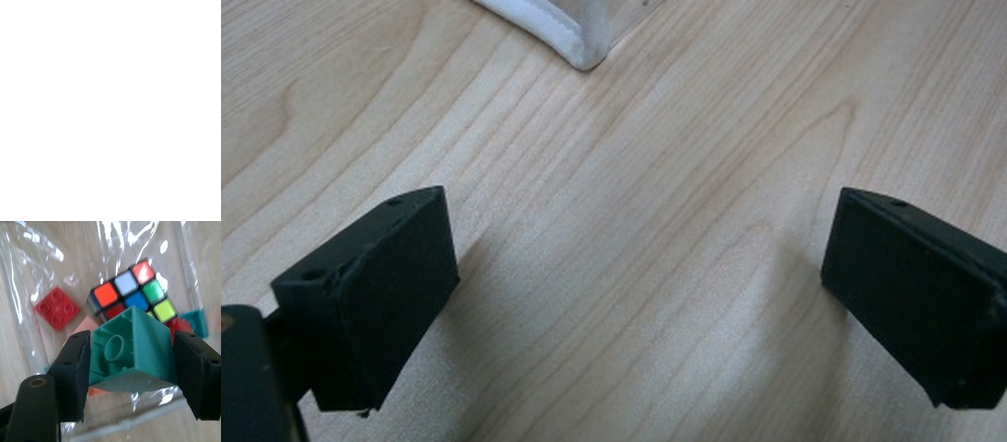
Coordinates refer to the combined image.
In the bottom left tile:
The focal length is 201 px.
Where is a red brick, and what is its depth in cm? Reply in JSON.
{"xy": [58, 309], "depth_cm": 18.8}
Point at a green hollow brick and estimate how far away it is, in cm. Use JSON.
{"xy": [130, 353], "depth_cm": 8.0}
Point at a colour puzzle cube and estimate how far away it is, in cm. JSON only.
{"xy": [132, 290], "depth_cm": 16.1}
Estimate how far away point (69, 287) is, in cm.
20.9
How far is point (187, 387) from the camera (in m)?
0.081
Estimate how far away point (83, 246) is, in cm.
21.1
